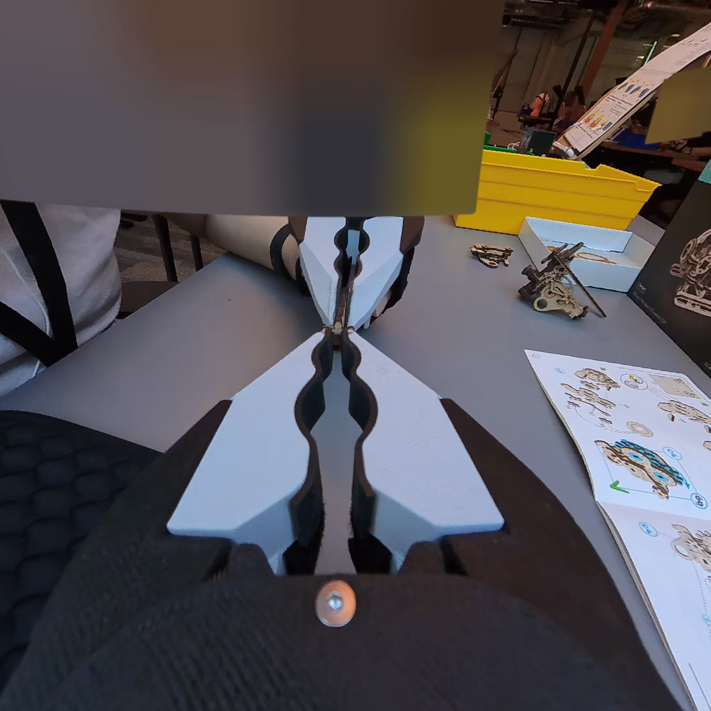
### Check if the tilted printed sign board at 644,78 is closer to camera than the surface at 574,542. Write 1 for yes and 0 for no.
0

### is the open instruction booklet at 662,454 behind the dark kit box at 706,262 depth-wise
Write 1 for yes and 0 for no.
0

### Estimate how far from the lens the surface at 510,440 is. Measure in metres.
0.234 metres

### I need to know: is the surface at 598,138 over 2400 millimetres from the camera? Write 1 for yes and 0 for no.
0

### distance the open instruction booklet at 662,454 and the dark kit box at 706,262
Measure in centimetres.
23.9 centimetres

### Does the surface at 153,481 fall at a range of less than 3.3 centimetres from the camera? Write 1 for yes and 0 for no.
0

